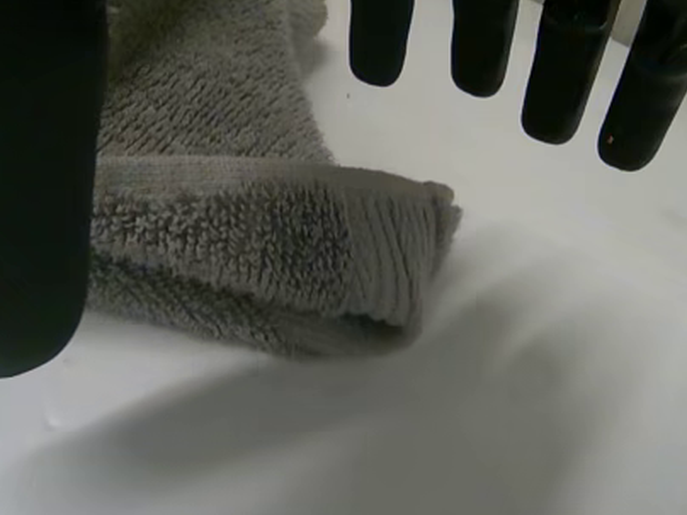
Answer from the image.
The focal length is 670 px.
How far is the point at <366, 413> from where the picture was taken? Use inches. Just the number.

10.1

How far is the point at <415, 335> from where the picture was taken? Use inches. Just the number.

11.3

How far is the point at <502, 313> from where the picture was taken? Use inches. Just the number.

12.2

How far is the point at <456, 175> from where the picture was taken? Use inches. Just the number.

14.9

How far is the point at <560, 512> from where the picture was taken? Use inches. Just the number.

9.5

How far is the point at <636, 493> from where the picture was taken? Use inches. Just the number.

9.9

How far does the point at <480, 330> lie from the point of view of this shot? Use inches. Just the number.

11.7

